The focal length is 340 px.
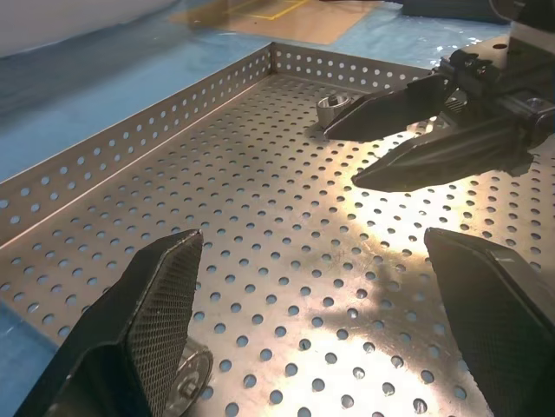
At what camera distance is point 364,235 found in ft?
0.77

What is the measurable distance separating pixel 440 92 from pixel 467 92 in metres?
0.02

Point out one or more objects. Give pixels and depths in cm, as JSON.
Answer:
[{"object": "steel tray", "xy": [286, 235], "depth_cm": 23.4}]

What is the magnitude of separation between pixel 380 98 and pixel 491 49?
0.06 metres

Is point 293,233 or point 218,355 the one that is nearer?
point 218,355

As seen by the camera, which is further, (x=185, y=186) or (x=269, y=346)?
(x=185, y=186)

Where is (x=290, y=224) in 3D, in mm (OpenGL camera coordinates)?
(10, -9, -243)

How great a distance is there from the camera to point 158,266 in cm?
7.4

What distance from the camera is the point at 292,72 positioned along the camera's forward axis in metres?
0.45

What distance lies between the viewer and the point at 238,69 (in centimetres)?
40.1

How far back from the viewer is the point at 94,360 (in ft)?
0.19

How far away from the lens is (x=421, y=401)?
15.3cm

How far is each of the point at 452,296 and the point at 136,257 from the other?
0.261 ft

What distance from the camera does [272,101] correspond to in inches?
15.72

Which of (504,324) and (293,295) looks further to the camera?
(293,295)

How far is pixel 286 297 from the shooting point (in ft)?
0.65

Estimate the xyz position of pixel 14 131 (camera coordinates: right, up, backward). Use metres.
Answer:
(-0.274, 0.084, -0.353)

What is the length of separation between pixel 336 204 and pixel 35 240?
0.21 meters
